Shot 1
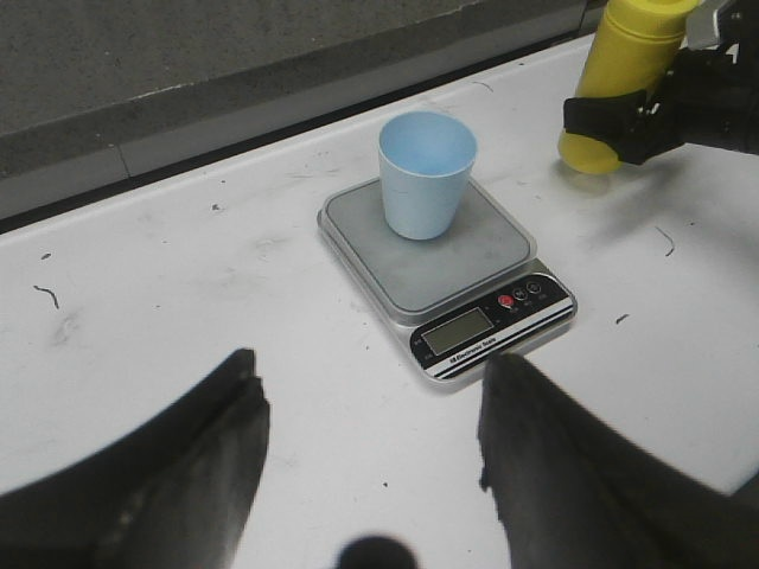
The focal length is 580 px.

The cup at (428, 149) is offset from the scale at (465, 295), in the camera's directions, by 3 cm left, 12 cm up and 2 cm forward.
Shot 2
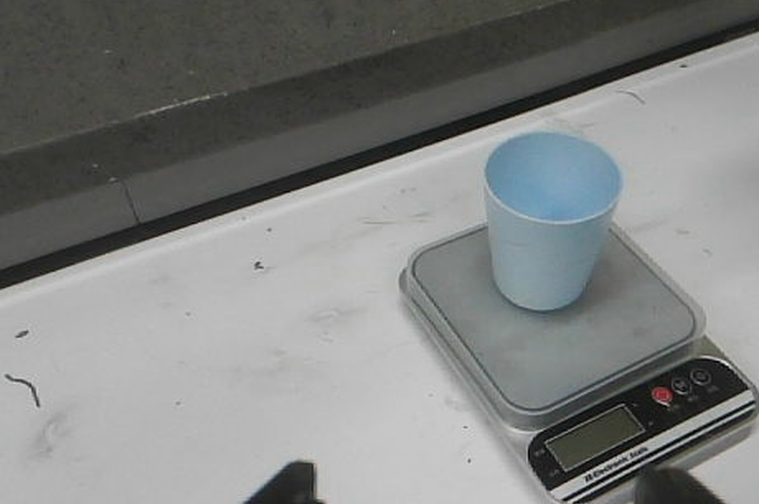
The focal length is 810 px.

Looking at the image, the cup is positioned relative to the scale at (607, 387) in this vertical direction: up.
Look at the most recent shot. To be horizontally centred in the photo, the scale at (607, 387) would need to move left.
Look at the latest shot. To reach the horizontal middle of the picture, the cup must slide left.
